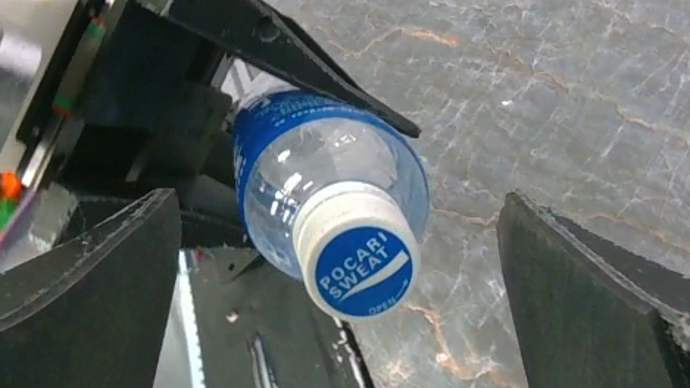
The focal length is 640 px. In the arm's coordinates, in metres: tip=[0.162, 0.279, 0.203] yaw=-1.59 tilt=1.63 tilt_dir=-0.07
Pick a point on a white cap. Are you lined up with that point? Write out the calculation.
White cap: at (355, 243)
Spot straight below the gripper: (361, 217)
Offset right in the picture ≈ -0.004 m
Offset up in the picture ≈ -0.004 m
Picture right, in the arm's axes = (cos(yaw), sin(yaw)) = (cos(-1.59), sin(-1.59)) = (-0.019, -1.000)
Picture up, in the arm's axes = (-sin(yaw), cos(yaw)) = (1.000, -0.019)
Move = offset right × picture right + offset up × picture up = -0.004 × (-0.019, -1.000) + (-0.004) × (1.000, -0.019) = (-0.004, 0.004) m
New position = tip + move = (0.162, 0.279) + (-0.004, 0.004) = (0.158, 0.283) m
Distance to move = √((-0.004)² + 0.004²) = 0.006 m
Lined up (within 0.02 m)? 0.006 < 0.02, so yes
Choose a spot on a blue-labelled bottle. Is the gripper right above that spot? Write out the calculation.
Blue-labelled bottle: at (333, 196)
Spot straight below the gripper: (361, 217)
Offset right in the picture ≈ -0.008 m
Offset up in the picture ≈ 0.010 m
Picture right, in the arm's axes = (cos(yaw), sin(yaw)) = (cos(-1.59), sin(-1.59)) = (-0.019, -1.000)
Picture up, in the arm's axes = (-sin(yaw), cos(yaw)) = (1.000, -0.019)
Move = offset right × picture right + offset up × picture up = -0.008 × (-0.019, -1.000) + 0.010 × (1.000, -0.019) = (0.010, 0.008) m
New position = tip + move = (0.162, 0.279) + (0.010, 0.008) = (0.172, 0.287) m
Distance to move = √(0.010² + 0.008²) = 0.013 m
Lined up (within 0.02 m)? 0.013 < 0.02, so yes
